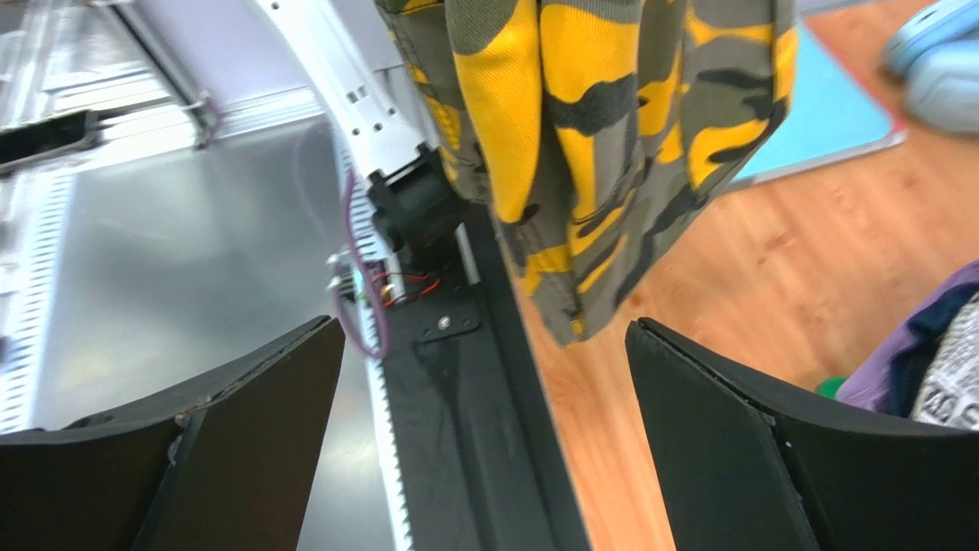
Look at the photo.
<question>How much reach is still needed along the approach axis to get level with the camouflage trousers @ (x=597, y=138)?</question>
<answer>6.8 cm</answer>
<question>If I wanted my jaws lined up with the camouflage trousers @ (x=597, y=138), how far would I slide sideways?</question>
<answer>4.1 cm to the right</answer>
